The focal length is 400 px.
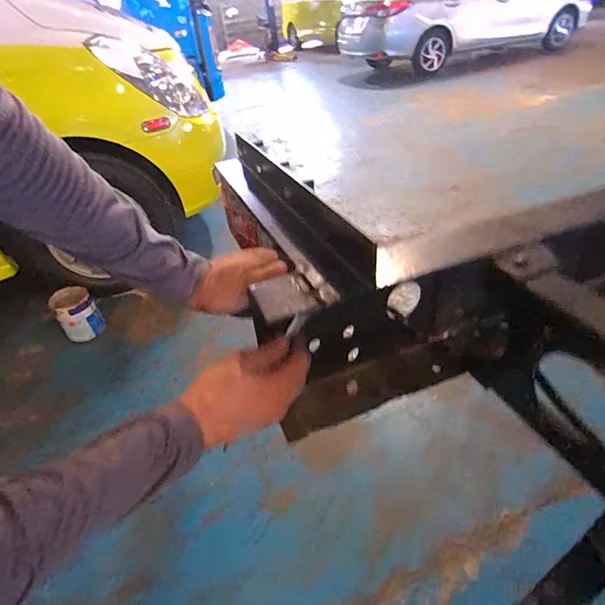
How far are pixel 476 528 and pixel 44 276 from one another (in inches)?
83.41

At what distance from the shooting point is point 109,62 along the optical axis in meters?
1.712

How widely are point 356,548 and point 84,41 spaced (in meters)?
2.093

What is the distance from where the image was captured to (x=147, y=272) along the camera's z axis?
1.239 feet

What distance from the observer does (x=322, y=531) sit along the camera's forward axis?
1.041m

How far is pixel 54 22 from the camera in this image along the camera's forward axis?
5.273 feet

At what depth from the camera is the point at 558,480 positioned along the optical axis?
1.071m

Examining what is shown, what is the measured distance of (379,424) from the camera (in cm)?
132.7

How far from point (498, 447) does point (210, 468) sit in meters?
0.850

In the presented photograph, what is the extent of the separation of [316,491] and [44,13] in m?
2.031

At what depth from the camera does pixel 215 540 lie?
1041 millimetres

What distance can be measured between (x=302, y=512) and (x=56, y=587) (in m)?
0.591

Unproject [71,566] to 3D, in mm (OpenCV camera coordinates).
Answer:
(-546, 623, 945)

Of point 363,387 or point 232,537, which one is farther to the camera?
point 232,537

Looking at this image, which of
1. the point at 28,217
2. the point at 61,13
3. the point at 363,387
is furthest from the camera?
the point at 61,13

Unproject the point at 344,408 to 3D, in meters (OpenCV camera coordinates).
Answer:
(0.048, 0.123, 0.464)

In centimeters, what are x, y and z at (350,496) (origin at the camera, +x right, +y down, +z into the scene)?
(12.9, 52.4, 108.2)

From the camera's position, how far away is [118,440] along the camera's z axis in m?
0.299

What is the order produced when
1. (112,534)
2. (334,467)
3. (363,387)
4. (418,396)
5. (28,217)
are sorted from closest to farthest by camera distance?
(28,217) → (363,387) → (112,534) → (334,467) → (418,396)

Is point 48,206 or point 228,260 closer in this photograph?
point 48,206

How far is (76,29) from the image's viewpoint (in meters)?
1.634

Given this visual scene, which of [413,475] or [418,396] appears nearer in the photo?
[413,475]

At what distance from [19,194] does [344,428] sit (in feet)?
3.936
